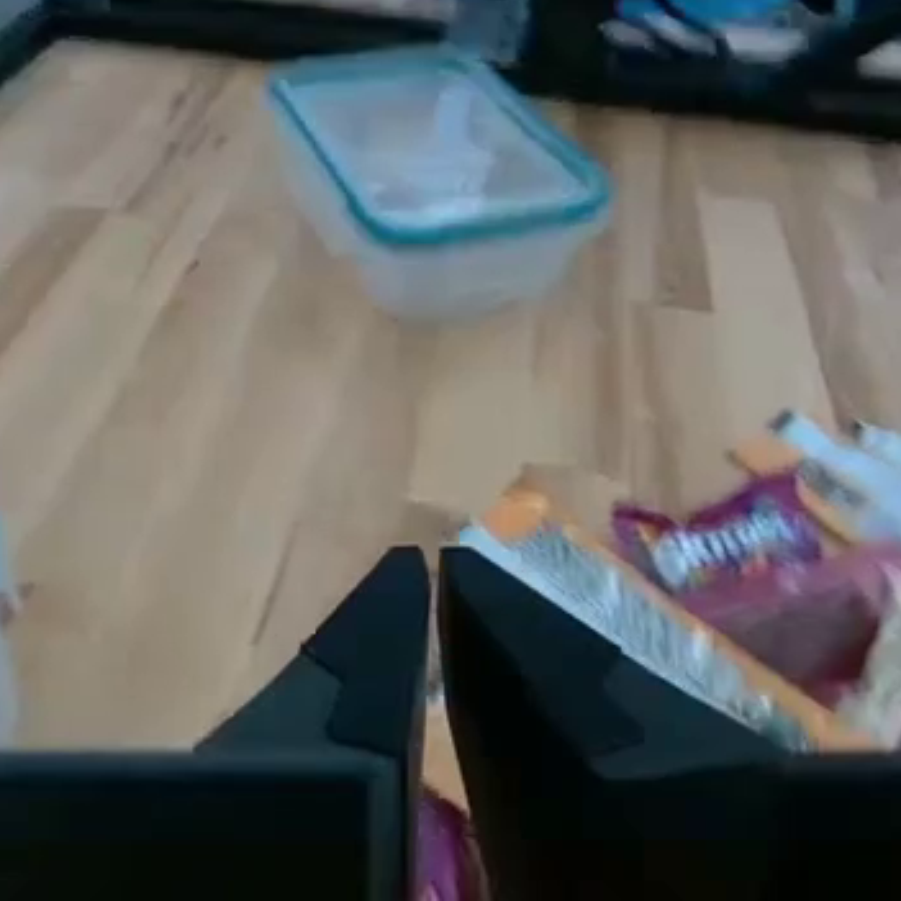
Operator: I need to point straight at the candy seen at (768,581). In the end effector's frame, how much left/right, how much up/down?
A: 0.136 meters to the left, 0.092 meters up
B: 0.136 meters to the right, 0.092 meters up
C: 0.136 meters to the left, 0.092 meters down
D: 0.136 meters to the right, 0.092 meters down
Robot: D
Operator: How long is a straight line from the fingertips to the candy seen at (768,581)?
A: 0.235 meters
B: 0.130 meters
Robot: A
